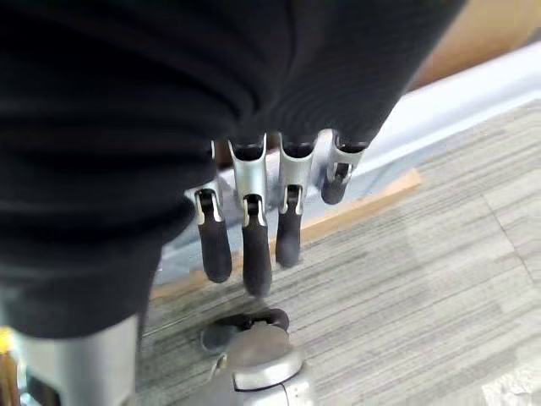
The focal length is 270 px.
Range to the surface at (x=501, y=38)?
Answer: Around 9.8 cm.
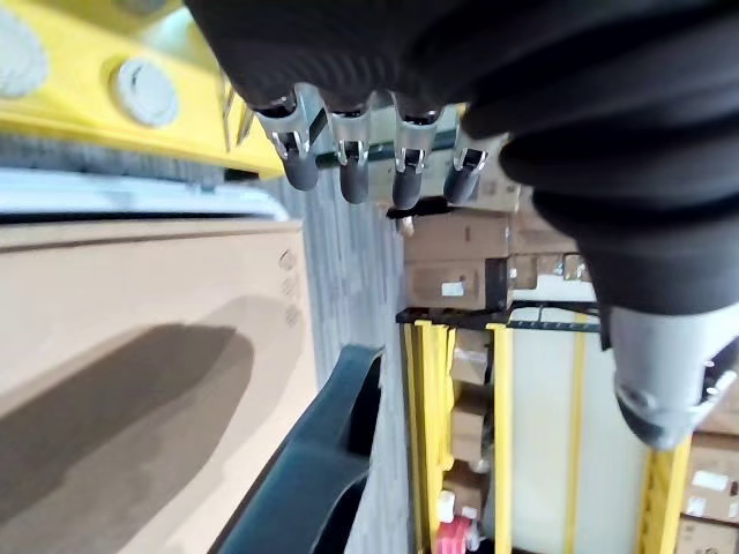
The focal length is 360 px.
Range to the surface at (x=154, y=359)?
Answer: Around 25.0 cm.
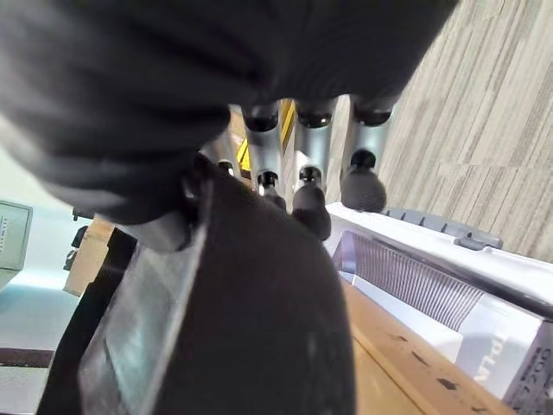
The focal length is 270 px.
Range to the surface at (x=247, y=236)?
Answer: Around 8.1 cm.
